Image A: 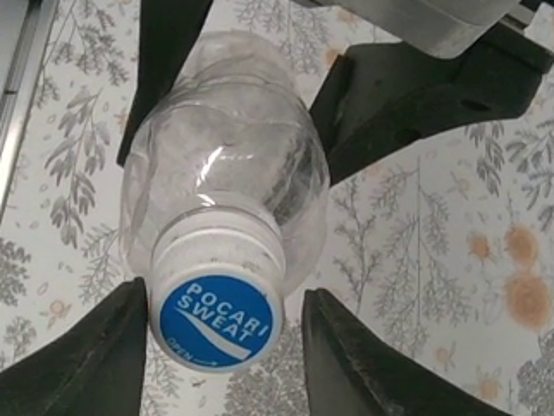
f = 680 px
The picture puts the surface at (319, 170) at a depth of 19 centimeters.
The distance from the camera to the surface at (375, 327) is 47 centimeters.
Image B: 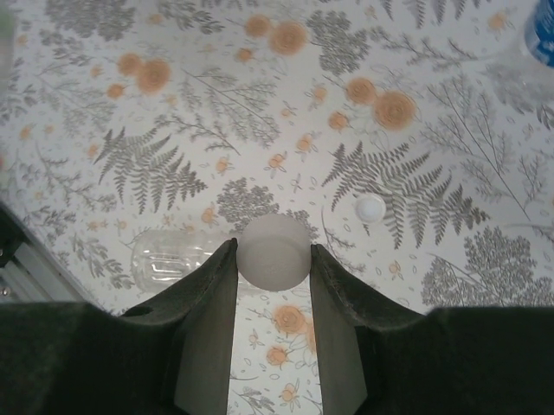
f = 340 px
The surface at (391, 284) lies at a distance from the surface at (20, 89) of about 55 centimeters.
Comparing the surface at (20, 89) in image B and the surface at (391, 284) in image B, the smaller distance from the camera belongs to the surface at (391, 284) in image B.
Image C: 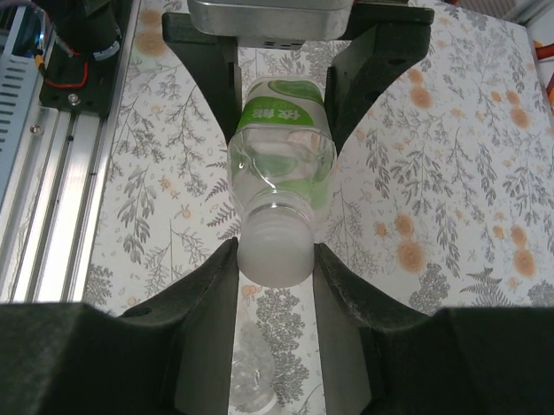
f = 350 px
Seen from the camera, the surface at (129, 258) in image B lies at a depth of 40 centimeters.
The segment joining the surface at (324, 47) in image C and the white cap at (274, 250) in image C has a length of 47 centimeters.
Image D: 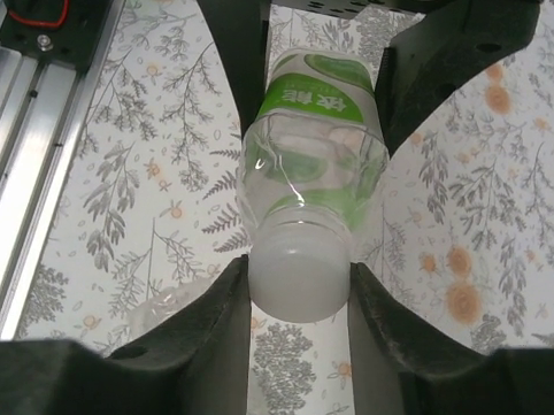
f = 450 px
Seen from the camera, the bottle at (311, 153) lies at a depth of 16 centimeters.
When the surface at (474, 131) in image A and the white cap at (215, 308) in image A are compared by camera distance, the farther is the surface at (474, 131) in image A.
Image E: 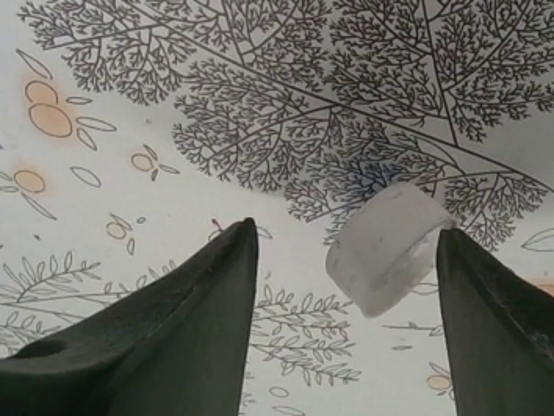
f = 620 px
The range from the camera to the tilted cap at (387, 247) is 14 centimeters.
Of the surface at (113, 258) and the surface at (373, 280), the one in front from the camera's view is the surface at (373, 280).
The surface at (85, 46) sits 14 centimeters from the camera.
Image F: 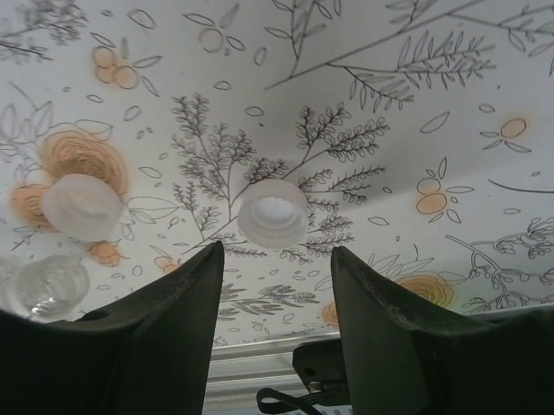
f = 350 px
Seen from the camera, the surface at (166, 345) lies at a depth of 8 centimeters.
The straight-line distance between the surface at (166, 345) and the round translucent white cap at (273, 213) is 9 centimeters.
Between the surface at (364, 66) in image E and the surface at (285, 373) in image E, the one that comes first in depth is the surface at (364, 66) in image E.
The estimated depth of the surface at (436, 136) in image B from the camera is 33 centimeters.
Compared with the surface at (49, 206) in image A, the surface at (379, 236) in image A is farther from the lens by 7 centimeters.
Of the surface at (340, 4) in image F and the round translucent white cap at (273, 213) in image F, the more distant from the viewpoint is the round translucent white cap at (273, 213) in image F.
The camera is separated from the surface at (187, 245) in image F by 18 centimeters.
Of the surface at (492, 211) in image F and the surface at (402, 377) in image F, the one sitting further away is the surface at (492, 211) in image F.
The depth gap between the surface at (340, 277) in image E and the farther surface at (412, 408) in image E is 7 centimeters.
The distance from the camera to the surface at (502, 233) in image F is 16 centimeters.
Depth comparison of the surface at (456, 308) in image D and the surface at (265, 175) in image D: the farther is the surface at (456, 308) in image D.
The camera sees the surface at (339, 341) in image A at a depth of 11 centimeters.
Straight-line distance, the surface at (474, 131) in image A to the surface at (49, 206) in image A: 33 centimeters.
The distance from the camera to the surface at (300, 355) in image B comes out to 34 centimeters.
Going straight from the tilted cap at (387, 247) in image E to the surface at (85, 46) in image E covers 8 centimeters.
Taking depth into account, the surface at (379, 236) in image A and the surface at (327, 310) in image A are 37 centimeters apart.
